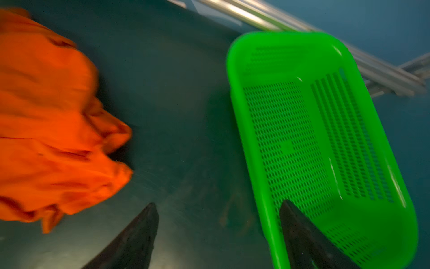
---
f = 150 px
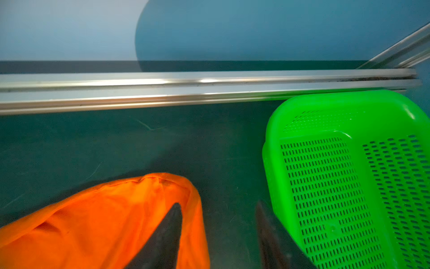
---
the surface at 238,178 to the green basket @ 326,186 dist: 161 millimeters.
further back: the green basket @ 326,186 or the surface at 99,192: The green basket @ 326,186.
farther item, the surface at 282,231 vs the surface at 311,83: The surface at 311,83.
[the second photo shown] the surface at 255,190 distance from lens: 248 millimeters.
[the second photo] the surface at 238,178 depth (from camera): 249 millimeters.
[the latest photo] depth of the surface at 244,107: 281 millimeters.
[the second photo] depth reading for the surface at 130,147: 235 millimeters.
